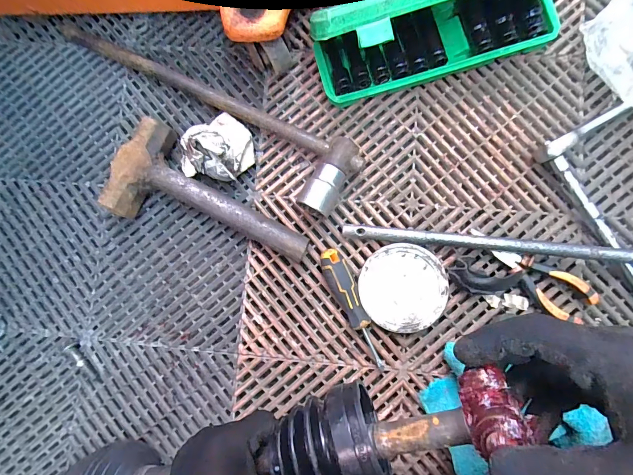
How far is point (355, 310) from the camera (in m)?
0.396
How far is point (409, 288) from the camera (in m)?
0.410
